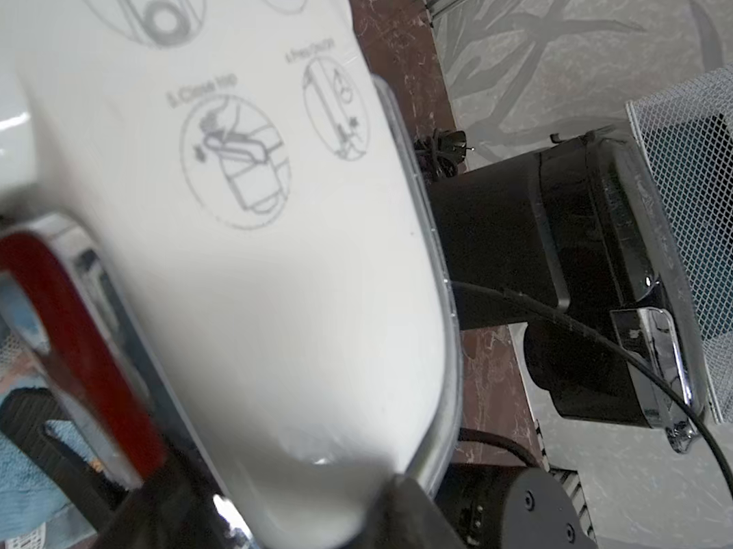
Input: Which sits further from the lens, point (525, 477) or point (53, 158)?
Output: point (525, 477)
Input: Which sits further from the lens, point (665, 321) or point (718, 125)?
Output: point (718, 125)
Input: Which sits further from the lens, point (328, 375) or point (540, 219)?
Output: point (540, 219)
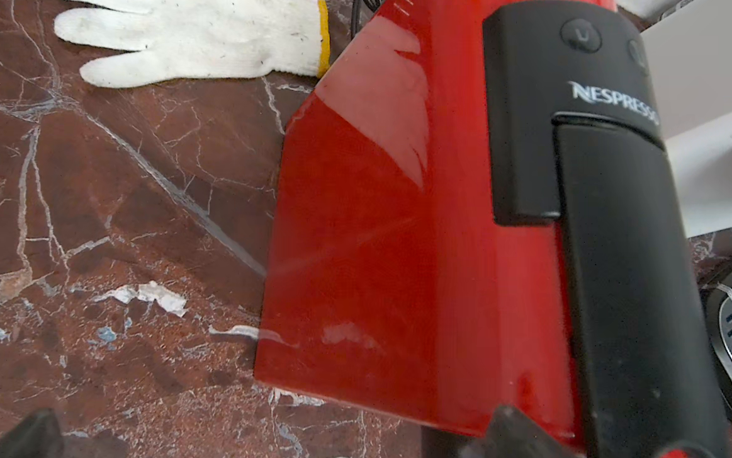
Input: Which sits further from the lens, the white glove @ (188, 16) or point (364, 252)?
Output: the white glove @ (188, 16)
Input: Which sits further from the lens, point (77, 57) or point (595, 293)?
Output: point (77, 57)
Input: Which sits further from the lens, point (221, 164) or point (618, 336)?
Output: point (221, 164)
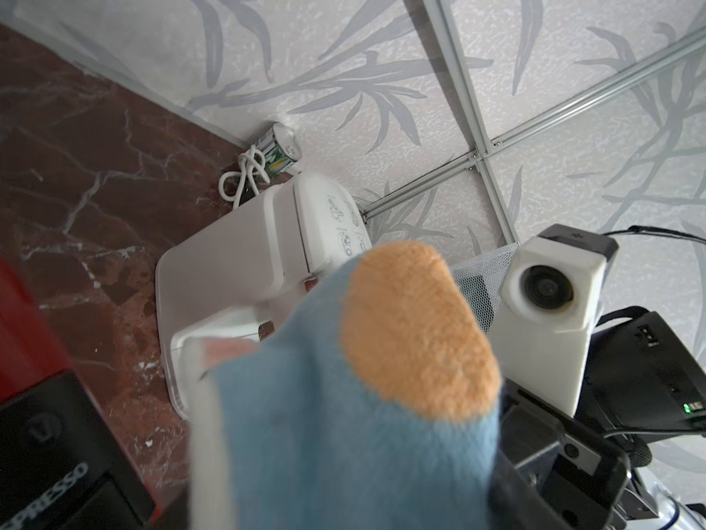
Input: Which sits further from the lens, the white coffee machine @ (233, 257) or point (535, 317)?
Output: the white coffee machine @ (233, 257)
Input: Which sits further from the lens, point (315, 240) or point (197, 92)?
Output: point (197, 92)
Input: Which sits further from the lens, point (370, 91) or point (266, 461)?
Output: point (370, 91)
